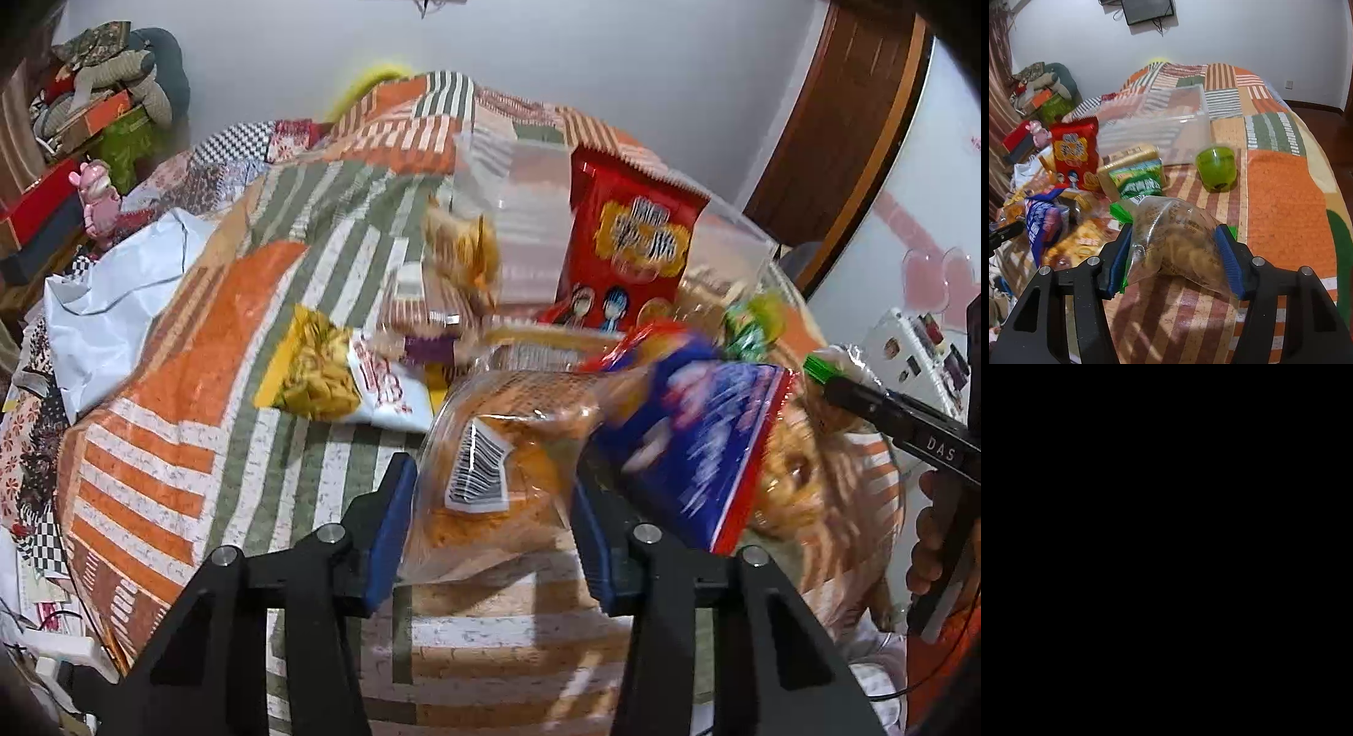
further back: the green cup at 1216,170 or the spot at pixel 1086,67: The spot at pixel 1086,67.
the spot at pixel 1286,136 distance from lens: 8.9in.
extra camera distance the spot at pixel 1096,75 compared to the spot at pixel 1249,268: 51.4in.
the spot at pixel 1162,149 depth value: 8.8in.
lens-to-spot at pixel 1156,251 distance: 3.8in.
